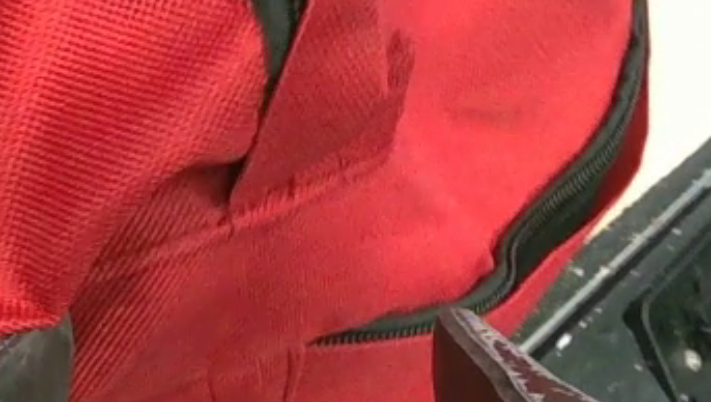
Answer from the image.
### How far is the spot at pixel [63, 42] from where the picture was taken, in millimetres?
138 millimetres.

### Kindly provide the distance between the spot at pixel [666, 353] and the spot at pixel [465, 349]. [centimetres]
34.1 centimetres.

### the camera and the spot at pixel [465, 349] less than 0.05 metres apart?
No.

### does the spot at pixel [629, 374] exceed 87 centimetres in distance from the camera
No.

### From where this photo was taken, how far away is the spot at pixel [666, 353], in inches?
17.1 inches.

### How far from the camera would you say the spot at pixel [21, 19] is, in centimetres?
13.6 centimetres.

